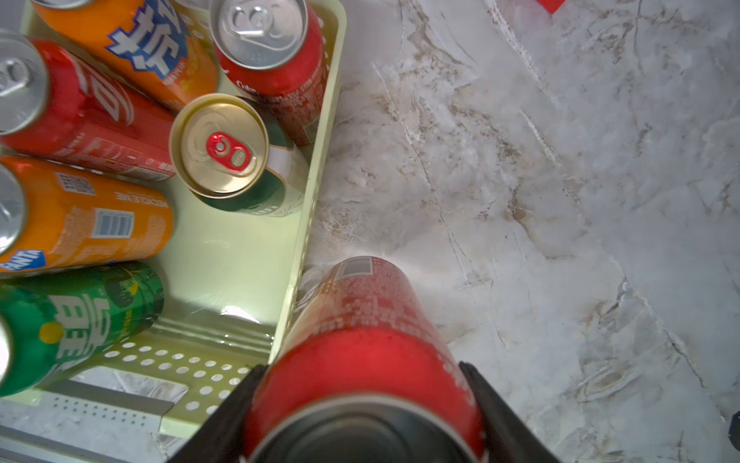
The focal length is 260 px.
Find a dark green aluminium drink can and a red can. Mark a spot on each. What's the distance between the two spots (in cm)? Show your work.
Dark green aluminium drink can: at (237, 159), depth ≈ 14.5 cm
Red can: at (73, 118), depth ≈ 15.1 cm
Difference across the image ≈ 10.3 cm
Depth difference = 15.1 − 14.5 = 0.6 cm
Distance = √(difference across the image² + depth difference²) = √(10.3² + 0.6²) = 10.3 cm
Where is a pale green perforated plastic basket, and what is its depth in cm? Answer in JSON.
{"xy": [229, 262], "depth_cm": 25.6}
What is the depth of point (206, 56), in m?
0.233
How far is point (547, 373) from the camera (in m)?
0.267
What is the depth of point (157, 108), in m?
0.214
